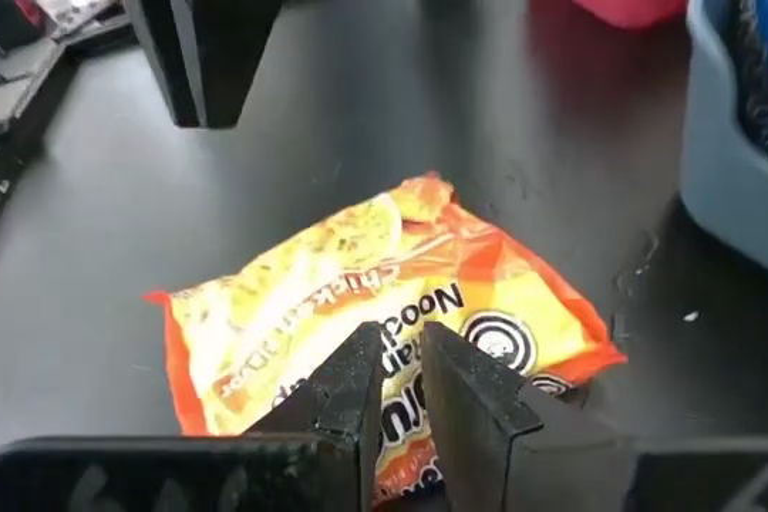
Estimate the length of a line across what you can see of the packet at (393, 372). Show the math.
Actual size ≈ 9.6 cm
Endpoints: (325, 219), (440, 476)
Apparent size = √((440 − 325)² + (476 − 219)²) = 282 px
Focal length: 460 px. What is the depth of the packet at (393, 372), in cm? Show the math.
Distance = focal length × actual size ÷ apparent size = 460 × 9.6 ÷ 282 = 15.7 cm
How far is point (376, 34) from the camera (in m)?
0.31
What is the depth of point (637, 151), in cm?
19.9
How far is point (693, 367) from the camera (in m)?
0.14
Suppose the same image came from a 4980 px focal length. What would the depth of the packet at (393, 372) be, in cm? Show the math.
Distance = focal length × actual size ÷ apparent size = 4980 × 9.6 ÷ 282 = 169.5 cm
